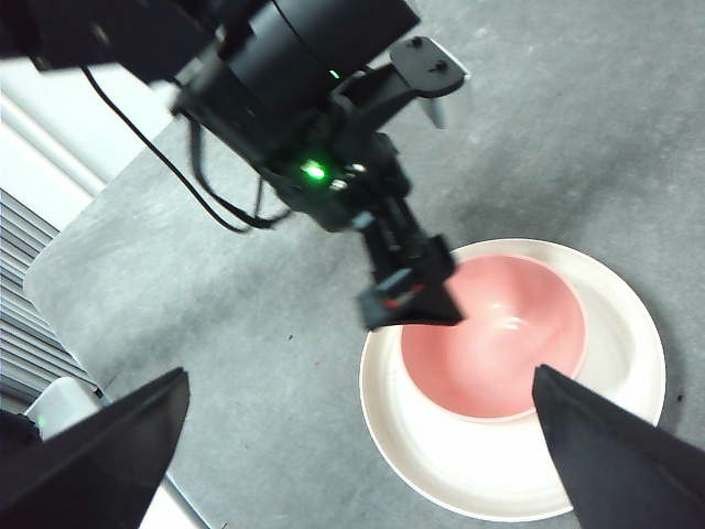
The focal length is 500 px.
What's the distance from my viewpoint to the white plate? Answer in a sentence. I'd say 12.6 in.
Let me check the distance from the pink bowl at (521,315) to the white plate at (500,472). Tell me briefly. Straight line: 4.3 in.
